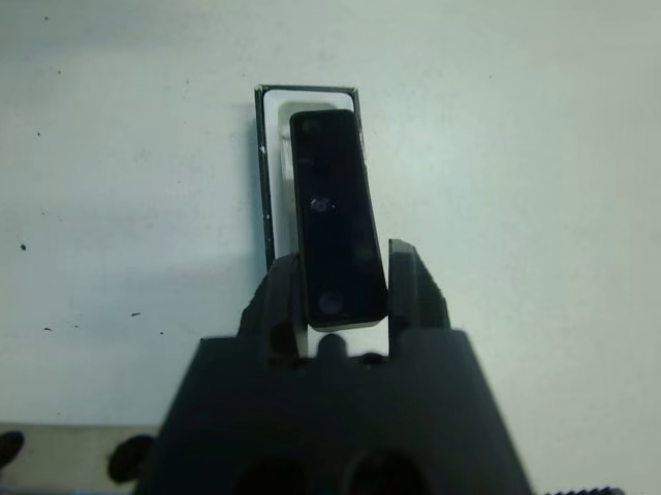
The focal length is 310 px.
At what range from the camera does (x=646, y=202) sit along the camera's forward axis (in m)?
0.20

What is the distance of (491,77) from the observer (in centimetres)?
18.9

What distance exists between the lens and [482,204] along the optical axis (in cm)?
17.7

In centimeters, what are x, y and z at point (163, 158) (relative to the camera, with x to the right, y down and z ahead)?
(-8.6, -5.2, 14.9)

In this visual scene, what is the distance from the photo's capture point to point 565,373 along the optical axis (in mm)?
173

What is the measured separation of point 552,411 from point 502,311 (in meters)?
0.06

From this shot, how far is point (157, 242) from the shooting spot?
0.14 metres

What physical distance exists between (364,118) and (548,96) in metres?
0.13

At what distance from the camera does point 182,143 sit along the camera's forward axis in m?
0.15

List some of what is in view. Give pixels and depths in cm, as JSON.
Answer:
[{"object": "box", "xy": [271, 155], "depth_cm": 13.8}]

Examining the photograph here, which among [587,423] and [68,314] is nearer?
[68,314]

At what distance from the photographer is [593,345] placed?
17.9 cm

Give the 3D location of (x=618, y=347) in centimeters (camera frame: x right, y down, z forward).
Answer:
(16.7, 5.0, 18.2)

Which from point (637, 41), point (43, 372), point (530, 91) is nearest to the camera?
point (43, 372)

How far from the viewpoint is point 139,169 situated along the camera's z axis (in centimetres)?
14.6

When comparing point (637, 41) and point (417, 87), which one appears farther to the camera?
point (637, 41)

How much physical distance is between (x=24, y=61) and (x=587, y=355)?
340 millimetres

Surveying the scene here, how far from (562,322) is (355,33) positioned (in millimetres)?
206
